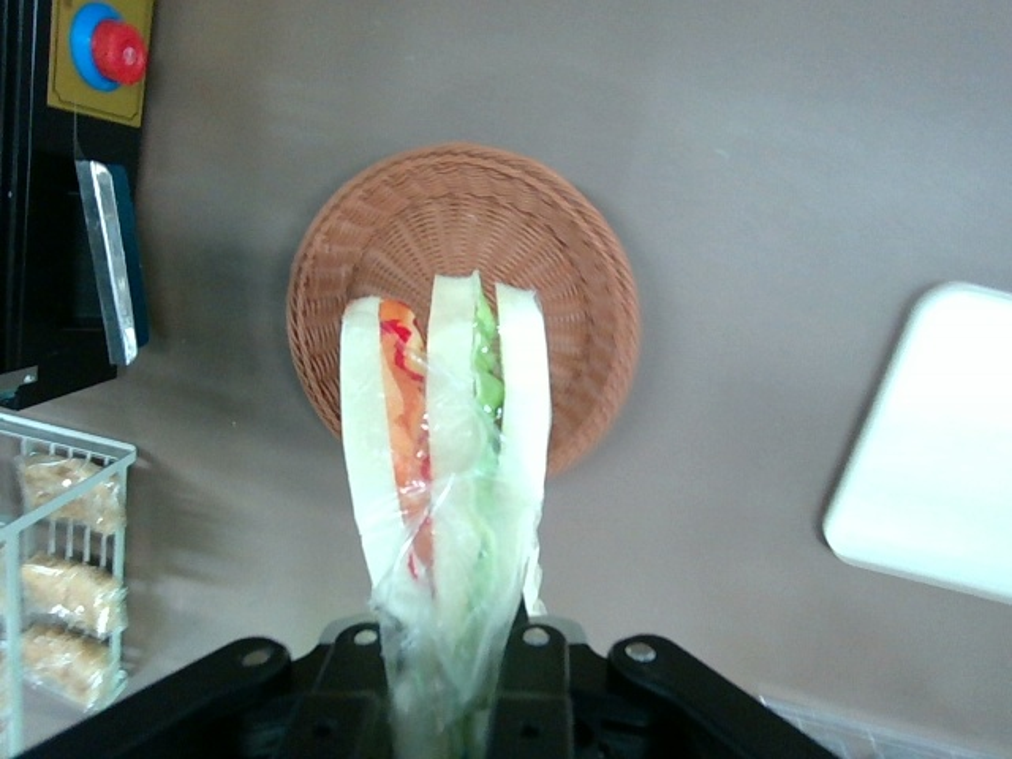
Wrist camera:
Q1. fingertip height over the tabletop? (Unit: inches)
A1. 16.0

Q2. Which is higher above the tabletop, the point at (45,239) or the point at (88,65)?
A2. point at (45,239)

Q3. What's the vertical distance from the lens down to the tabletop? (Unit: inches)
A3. 21.5

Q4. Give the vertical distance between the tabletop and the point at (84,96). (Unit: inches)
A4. 3.3

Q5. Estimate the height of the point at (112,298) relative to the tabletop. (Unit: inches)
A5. 4.3

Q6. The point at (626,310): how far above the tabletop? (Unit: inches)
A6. 2.2

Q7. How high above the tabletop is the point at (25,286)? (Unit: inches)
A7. 5.3

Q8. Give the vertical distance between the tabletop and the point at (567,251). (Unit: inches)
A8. 0.6

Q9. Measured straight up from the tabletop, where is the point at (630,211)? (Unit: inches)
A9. 0.0

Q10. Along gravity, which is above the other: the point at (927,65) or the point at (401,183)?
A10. point at (401,183)

